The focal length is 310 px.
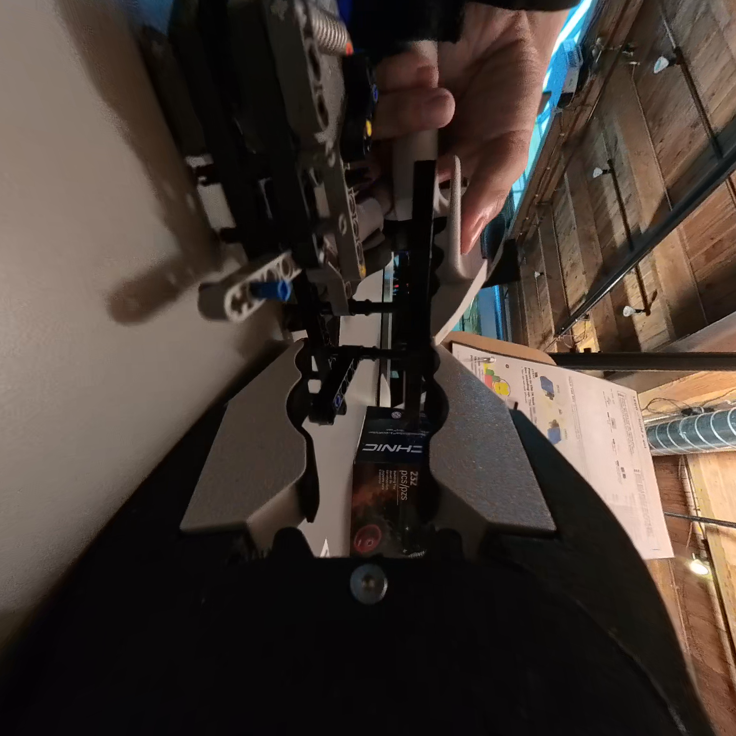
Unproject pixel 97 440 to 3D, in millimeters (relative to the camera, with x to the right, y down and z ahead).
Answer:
(-52, 14, 59)

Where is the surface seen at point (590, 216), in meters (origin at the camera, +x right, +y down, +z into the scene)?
(3.408, -2.316, 4.729)

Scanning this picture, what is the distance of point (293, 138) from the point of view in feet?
0.242

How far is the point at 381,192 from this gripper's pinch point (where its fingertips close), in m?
0.087

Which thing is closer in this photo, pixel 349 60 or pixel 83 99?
pixel 83 99

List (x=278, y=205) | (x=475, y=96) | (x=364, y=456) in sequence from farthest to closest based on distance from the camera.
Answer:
(x=364, y=456)
(x=475, y=96)
(x=278, y=205)

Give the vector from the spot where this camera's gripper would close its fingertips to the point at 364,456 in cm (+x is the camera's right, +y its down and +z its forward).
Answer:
(-0.4, 10.2, 15.2)

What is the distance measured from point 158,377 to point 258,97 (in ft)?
0.221

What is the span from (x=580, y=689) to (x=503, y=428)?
52 millimetres

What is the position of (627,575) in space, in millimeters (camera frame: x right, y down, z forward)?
(46, 37, 54)

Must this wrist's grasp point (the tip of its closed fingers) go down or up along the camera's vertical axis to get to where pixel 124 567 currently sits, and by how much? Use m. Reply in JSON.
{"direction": "down", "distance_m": 0.050}

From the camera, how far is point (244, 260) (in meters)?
0.110

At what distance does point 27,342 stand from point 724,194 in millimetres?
4503

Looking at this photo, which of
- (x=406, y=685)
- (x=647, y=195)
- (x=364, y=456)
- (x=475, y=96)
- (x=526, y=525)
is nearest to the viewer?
(x=406, y=685)

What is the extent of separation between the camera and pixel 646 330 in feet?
12.155

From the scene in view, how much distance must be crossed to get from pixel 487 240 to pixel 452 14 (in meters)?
0.092

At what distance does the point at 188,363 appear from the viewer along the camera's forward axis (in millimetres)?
83

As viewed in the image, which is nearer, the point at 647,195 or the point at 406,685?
the point at 406,685

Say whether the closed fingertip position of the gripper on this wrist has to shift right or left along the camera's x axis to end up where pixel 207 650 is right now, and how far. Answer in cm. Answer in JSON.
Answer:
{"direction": "left", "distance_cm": 2.2}

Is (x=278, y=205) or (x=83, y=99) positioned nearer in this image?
(x=83, y=99)

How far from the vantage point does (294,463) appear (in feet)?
0.242

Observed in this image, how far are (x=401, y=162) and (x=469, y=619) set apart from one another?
7.26 inches

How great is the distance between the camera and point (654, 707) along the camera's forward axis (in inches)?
1.56

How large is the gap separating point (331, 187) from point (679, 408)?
3541 millimetres

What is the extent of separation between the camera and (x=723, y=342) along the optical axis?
5.943 feet

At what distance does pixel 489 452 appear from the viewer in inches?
3.05

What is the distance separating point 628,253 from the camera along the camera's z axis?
3.953 m
